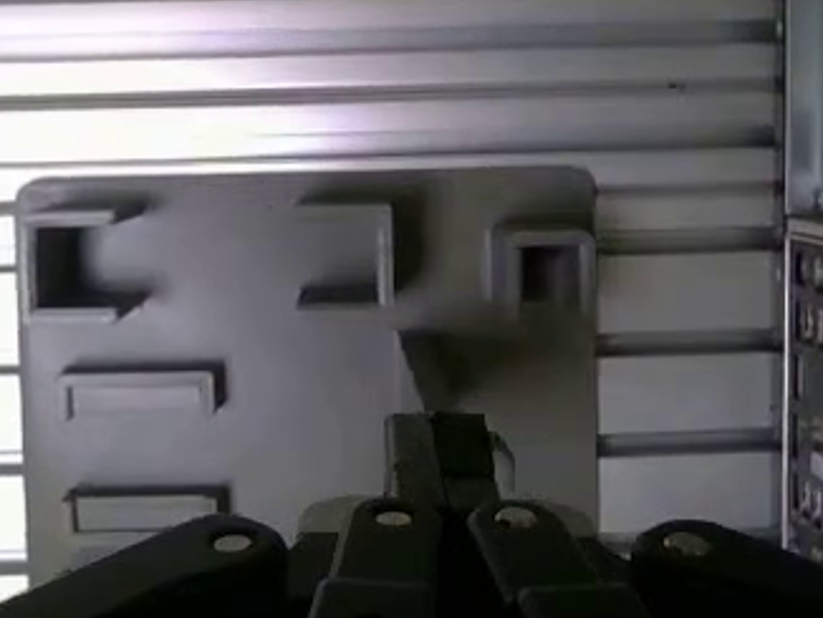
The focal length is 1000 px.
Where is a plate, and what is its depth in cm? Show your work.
Pixel: (230, 296)
Edge pixels: (26, 381), (596, 361)
Span in the image = √((596 − 26)² + (381 − 361)²) = 570 px
True span ≈ 21.4 cm
Distance from the camera = focal length × true span ÷ span in the image = 1000 × 21.4 ÷ 570 = 37.5 cm
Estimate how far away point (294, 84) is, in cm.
37.6
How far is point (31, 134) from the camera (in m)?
0.377
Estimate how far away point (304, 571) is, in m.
0.118
